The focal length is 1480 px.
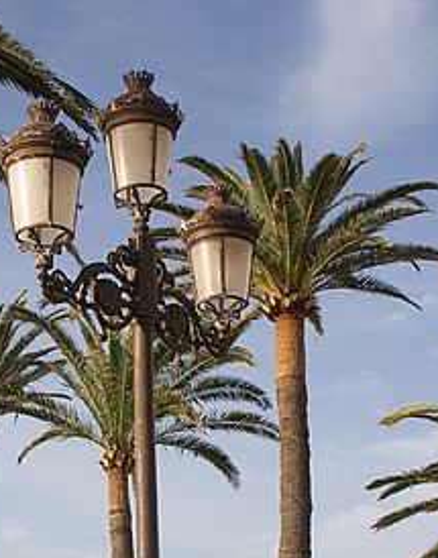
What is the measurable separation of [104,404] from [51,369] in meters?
1.48

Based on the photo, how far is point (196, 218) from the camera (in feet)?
29.2

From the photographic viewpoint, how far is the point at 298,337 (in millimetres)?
24482

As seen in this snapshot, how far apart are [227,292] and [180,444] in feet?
75.0

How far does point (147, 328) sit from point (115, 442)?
2159 centimetres

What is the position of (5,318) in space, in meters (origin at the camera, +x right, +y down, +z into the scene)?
(-4.44, 0.82, 30.63)

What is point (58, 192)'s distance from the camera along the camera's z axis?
8.16 metres

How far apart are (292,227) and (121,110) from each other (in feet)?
52.7

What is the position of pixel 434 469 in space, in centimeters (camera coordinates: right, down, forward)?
(328, 289, 2233)

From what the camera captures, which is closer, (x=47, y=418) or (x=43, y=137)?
(x=43, y=137)

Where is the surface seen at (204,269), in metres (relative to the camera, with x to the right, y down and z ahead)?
(-0.09, -0.05, 8.80)

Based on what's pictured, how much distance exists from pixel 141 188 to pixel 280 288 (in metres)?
16.0

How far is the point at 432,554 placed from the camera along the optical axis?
78.4 feet

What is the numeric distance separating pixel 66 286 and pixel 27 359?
2227cm

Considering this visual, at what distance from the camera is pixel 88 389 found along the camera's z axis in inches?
1183

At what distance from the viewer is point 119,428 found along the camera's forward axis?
2949cm

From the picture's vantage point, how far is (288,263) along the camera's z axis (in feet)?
79.8

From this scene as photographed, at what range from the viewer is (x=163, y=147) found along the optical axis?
8.45 meters

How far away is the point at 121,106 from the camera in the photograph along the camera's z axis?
8.43m

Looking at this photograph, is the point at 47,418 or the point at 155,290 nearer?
the point at 155,290
